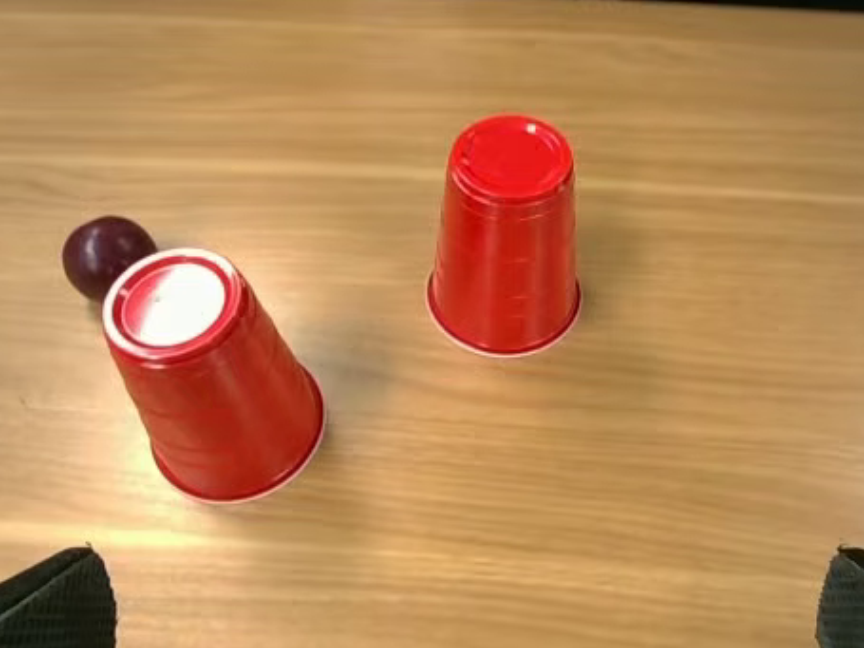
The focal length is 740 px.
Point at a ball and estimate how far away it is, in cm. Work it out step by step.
Position in the image: (107, 257)
Edge pixels: (69, 282), (135, 222)
Apparent size = √((135 - 69)² + (282 - 222)²) = 89 px
Actual size ≈ 5.3 cm
Distance from the camera = focal length × actual size / apparent size = 740 × 5.3 / 89 = 44.1 cm
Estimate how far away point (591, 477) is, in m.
0.392
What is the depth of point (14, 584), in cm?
8.0
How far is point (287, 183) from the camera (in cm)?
52.2
